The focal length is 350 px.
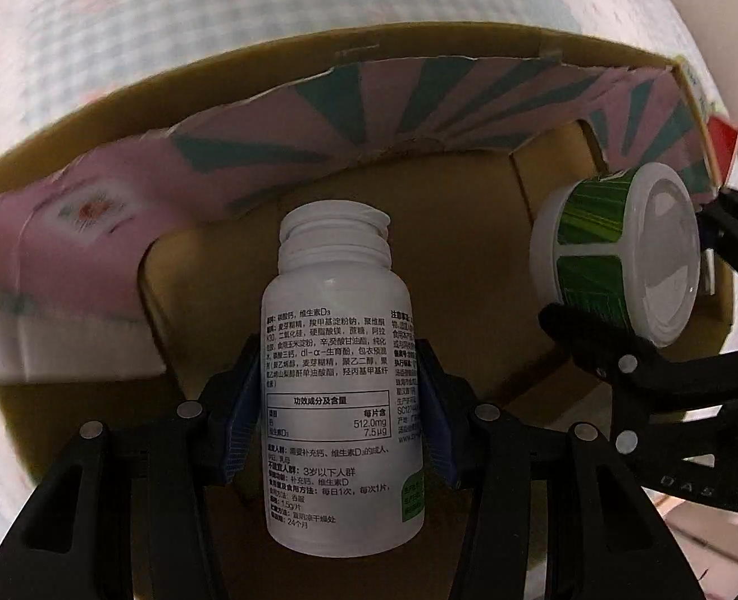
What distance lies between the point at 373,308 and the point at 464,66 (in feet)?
0.230

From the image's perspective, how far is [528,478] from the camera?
59 millimetres

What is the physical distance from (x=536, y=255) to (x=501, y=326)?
0.195 ft

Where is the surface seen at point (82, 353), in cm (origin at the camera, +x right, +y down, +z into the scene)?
(-9.1, 2.0, 8.2)

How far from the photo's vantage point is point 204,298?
13.4 cm

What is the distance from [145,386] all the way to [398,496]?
0.100 meters

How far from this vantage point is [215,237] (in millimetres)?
132

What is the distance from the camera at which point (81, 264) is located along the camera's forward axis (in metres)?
0.087

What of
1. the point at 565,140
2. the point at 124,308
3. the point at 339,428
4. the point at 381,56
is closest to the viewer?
the point at 381,56

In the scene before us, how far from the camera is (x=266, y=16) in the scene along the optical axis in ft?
0.413

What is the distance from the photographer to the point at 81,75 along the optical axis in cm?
10.5

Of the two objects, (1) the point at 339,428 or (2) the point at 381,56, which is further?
(1) the point at 339,428

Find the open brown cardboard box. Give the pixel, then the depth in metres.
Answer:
(238,66), 0.051 metres

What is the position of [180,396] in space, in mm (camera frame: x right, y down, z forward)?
(-83, 45, 133)

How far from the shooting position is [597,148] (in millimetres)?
183

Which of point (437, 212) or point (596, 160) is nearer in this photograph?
point (437, 212)

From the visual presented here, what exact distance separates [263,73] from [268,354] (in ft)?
0.234

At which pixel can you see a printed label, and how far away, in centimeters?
[340,409], 8.2 centimeters

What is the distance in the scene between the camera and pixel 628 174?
0.092 meters
